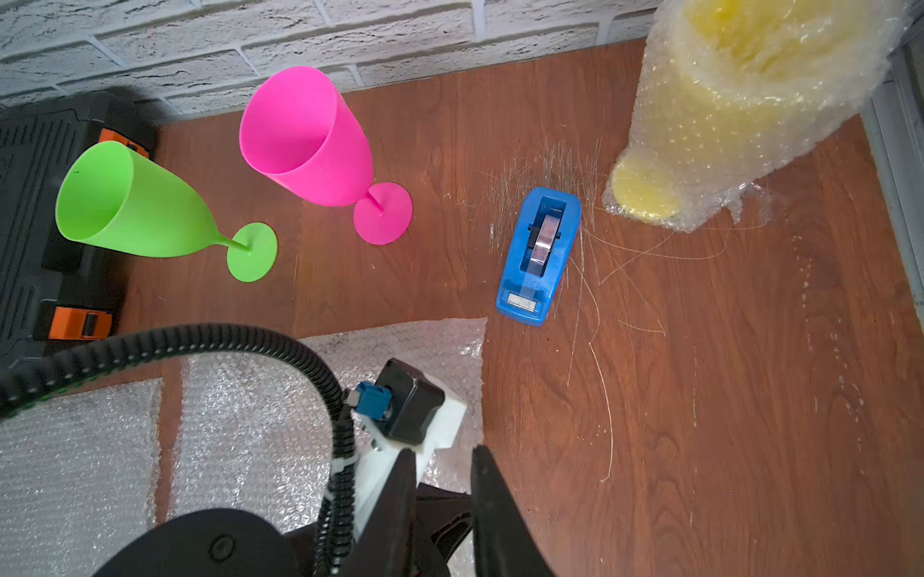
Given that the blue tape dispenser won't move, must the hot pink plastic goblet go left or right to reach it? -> Right.
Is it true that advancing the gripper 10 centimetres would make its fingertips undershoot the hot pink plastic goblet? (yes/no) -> Yes.
